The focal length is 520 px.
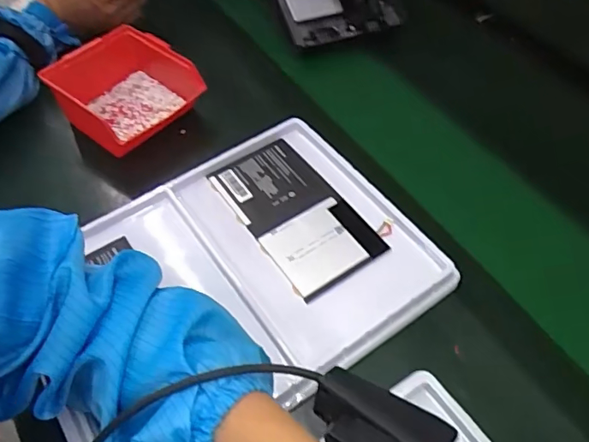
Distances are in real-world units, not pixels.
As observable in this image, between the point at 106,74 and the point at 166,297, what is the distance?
381mm

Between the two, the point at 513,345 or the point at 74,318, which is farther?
the point at 513,345

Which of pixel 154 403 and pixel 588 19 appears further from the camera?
pixel 588 19

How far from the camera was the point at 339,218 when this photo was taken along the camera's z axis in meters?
0.487

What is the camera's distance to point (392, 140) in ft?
2.219

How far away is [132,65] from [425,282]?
0.437 meters

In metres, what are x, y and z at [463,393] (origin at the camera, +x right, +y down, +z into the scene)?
(0.131, 0.134, 0.400)

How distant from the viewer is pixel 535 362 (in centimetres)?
40.5

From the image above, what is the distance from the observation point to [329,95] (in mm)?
678

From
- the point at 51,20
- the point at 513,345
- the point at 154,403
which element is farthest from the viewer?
the point at 51,20

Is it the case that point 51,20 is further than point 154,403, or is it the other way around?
point 51,20

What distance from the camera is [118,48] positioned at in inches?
24.42

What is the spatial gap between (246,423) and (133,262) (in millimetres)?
149

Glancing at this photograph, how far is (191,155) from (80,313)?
1.035 ft

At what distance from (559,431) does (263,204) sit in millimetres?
306

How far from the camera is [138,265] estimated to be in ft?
1.172

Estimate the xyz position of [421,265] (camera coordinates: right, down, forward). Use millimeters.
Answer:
(109, 38, 440)

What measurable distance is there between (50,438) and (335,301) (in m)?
0.232

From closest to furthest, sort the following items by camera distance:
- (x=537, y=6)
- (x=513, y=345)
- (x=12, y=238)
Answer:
(x=12, y=238) → (x=513, y=345) → (x=537, y=6)

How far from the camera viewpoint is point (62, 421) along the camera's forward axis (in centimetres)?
37.0

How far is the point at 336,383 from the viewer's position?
0.868ft

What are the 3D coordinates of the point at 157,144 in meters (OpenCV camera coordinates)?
(-0.159, -0.089, 0.606)

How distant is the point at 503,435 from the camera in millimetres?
377
